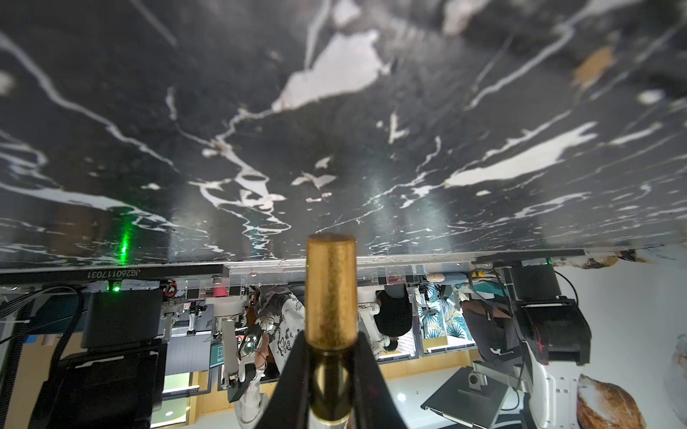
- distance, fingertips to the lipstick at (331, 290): 3.3cm
